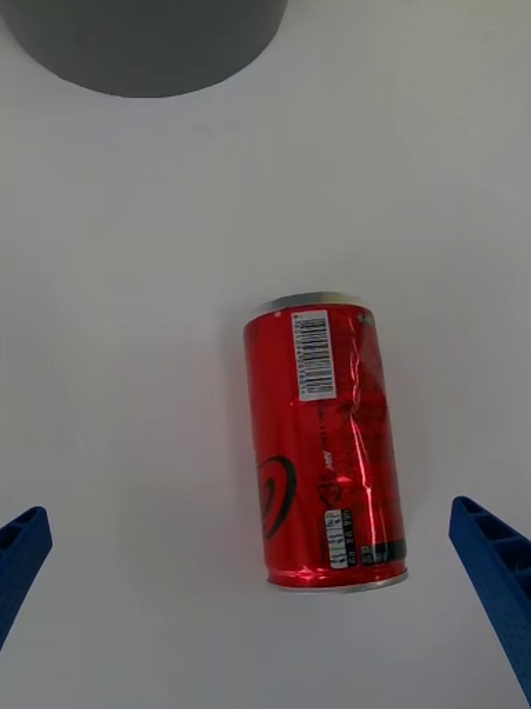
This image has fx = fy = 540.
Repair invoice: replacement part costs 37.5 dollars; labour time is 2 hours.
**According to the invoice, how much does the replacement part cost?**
37.5 dollars

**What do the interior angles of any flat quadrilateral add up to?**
360 degrees

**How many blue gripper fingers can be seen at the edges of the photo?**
Two

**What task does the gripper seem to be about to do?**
Picking up a can

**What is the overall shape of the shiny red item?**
A cylinder

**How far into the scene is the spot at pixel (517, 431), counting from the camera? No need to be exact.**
24 cm

